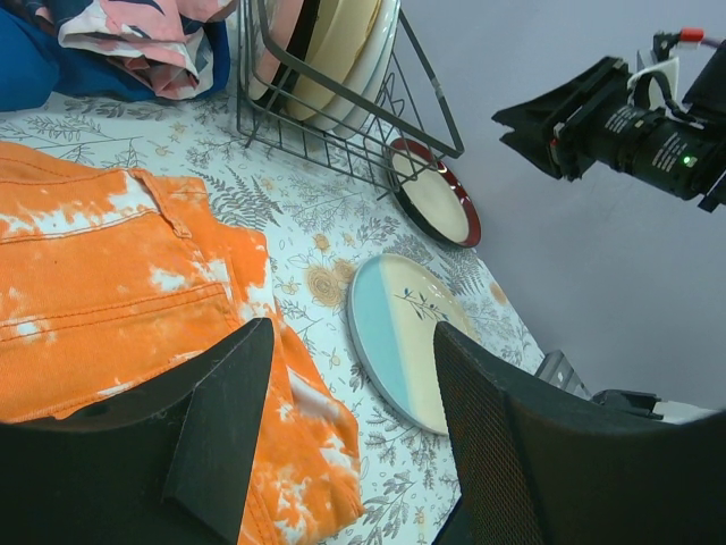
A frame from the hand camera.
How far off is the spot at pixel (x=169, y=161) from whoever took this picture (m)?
0.381

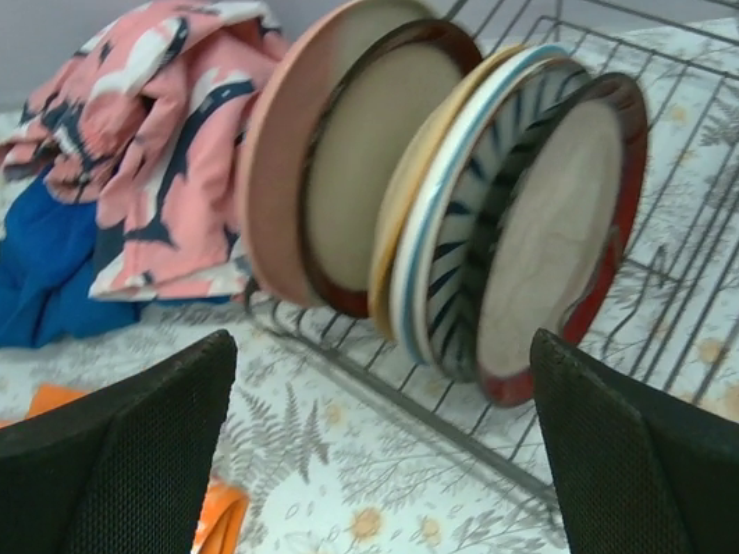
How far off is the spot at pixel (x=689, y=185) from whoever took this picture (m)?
0.429

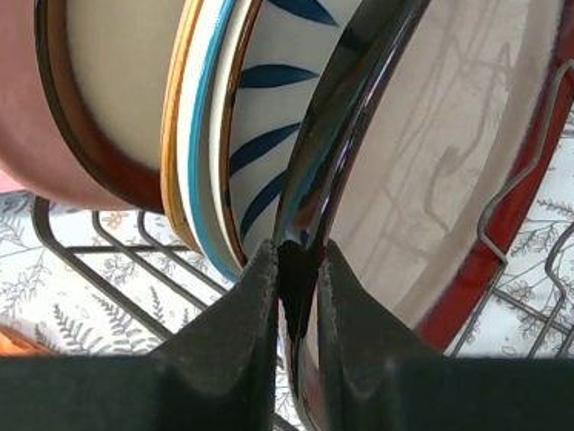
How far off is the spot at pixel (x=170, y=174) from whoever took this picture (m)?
0.190

